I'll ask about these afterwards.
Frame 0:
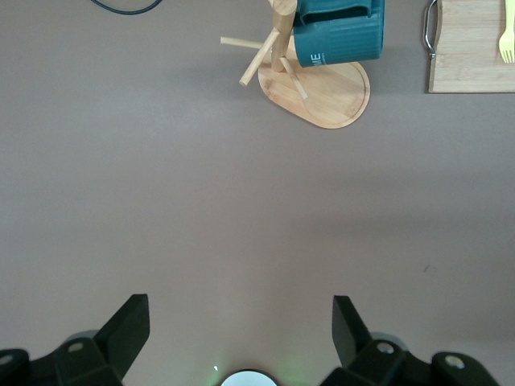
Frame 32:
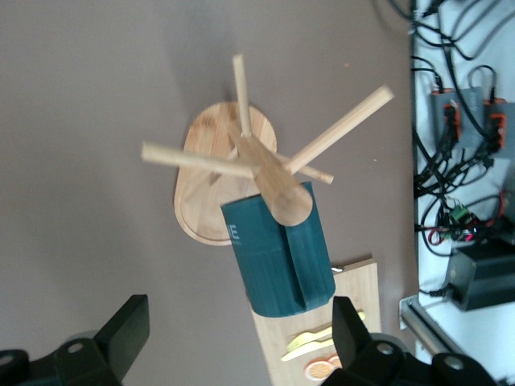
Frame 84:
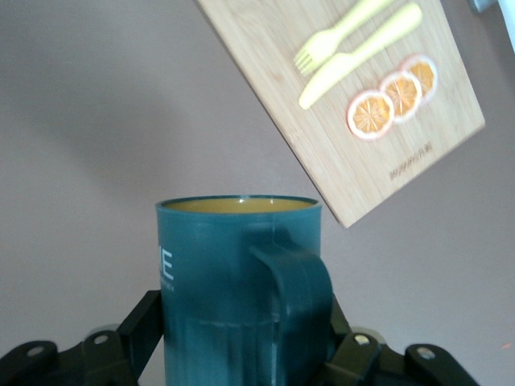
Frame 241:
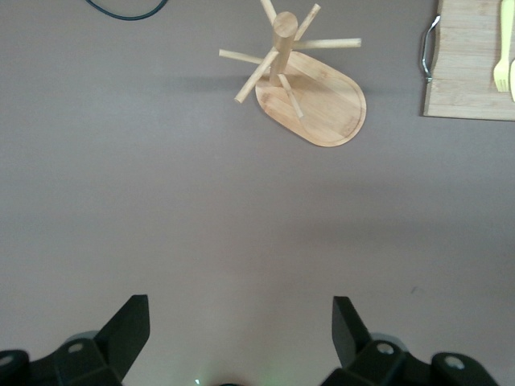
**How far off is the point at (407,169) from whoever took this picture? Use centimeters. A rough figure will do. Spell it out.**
sixty-two centimetres

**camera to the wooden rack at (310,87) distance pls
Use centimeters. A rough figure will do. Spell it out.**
fifty-nine centimetres

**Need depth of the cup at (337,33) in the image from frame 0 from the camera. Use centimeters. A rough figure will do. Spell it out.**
thirty-five centimetres

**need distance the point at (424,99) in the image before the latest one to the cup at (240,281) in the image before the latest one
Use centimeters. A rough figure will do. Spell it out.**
thirty-eight centimetres

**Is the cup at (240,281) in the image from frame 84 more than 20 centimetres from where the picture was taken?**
no

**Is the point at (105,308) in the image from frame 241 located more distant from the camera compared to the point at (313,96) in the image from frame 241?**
yes

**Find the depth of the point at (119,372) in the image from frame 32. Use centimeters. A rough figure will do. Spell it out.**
thirteen centimetres

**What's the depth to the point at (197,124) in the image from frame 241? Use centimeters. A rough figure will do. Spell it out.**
sixty-one centimetres

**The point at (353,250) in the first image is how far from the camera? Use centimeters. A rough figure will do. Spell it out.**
sixty-six centimetres

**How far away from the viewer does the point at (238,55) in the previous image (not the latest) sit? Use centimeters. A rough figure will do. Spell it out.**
thirty-three centimetres

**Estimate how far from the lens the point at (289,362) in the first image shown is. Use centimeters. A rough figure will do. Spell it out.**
seventy-one centimetres

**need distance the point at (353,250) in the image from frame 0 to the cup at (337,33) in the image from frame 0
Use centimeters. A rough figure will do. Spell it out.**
forty-four centimetres

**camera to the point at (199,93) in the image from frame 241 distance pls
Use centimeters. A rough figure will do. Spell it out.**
sixty centimetres

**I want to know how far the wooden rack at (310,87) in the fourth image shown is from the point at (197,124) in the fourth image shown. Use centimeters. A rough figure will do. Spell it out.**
twenty-three centimetres

